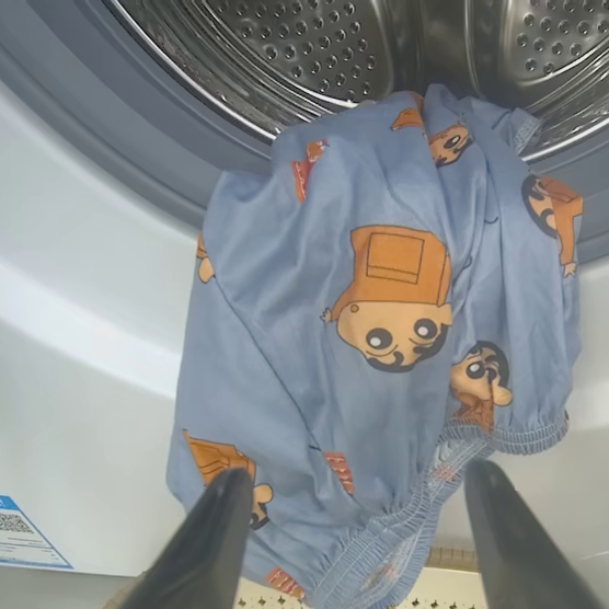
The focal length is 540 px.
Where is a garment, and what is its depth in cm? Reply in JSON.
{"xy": [387, 291], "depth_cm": 17.5}
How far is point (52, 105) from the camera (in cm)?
17.5
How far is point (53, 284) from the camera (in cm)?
22.4
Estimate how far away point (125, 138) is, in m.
0.186
